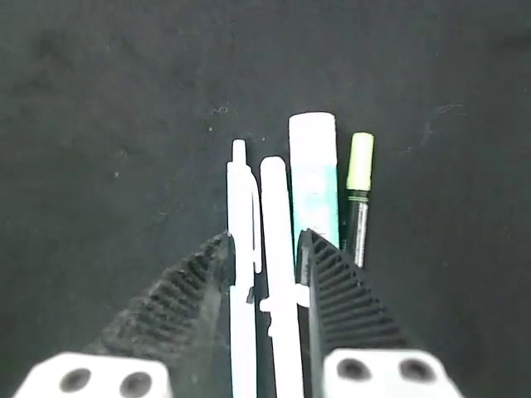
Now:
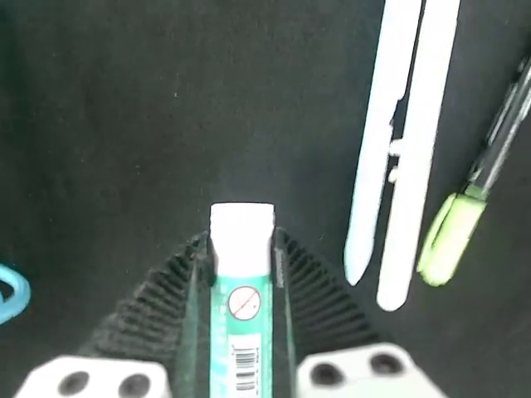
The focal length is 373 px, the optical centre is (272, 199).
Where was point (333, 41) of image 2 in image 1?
[177, 234]
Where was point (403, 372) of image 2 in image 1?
on the gripper
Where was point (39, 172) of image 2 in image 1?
out of view
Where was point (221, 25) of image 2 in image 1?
[74, 246]
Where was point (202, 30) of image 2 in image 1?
[58, 254]
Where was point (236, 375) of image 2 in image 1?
out of view
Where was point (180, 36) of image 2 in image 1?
[38, 264]
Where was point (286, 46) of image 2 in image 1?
[136, 248]
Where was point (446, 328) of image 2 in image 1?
out of view
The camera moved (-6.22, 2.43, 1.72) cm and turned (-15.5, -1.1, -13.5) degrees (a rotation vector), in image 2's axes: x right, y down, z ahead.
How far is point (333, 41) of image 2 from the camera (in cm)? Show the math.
In image 1: (177, 234)
Lens distortion: small
Without the rotation = (177, 234) rotated by (15.5, 1.1, 13.5) degrees = (189, 110)
Shift in x = 189 − 333 = -144 px
Pixels from centre = 189 − 272 = -83 px
Depth = (focal length × move right − pixels from centre × move ahead) / shift = (373 × (-6.22) − (-83) × 1.72) / (-144) = (-2320.06 − (-142.76)) / (-144) = -2177.3 / (-144) = 15.1 cm
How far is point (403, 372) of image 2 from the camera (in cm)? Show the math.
In image 1: it moves with the camera, so can't triangulate
Estimated depth ≈ 7.7 cm
